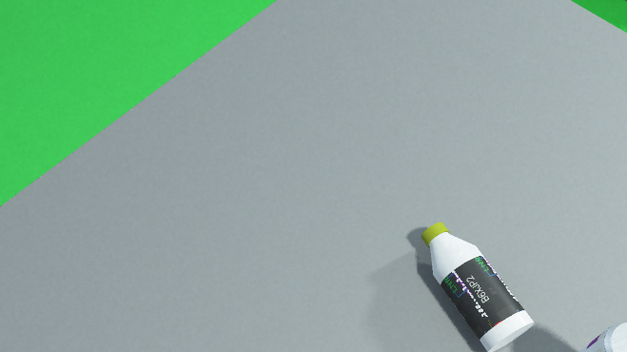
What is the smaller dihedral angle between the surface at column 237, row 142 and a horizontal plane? Approximately 0 degrees.
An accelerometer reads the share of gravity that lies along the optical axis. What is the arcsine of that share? Approximately 58 degrees.
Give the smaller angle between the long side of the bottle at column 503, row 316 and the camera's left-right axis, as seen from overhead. Approximately 60 degrees.
